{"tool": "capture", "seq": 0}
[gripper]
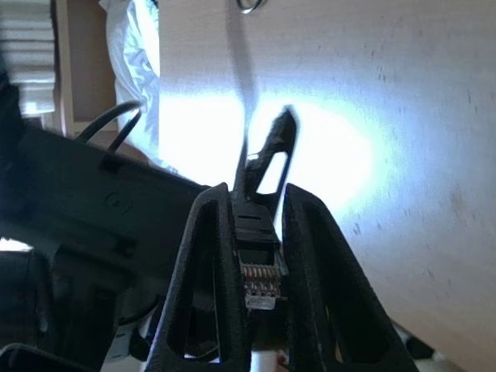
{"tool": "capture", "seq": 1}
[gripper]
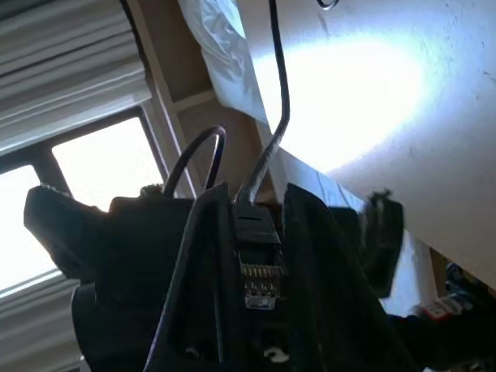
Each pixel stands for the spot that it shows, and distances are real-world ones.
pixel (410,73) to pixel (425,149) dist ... 8.9 cm
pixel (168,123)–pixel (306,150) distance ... 155.9 cm
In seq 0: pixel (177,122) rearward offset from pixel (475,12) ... 67.3 cm
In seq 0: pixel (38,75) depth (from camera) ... 234.5 cm
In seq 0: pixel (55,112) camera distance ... 241.6 cm
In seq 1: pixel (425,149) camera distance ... 61.2 cm
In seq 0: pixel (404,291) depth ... 47.8 cm
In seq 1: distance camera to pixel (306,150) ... 104.6 cm
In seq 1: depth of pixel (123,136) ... 264.6 cm
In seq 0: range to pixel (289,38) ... 62.6 cm
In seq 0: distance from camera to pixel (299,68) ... 61.1 cm
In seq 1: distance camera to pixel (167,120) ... 248.0 cm
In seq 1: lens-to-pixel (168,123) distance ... 250.6 cm
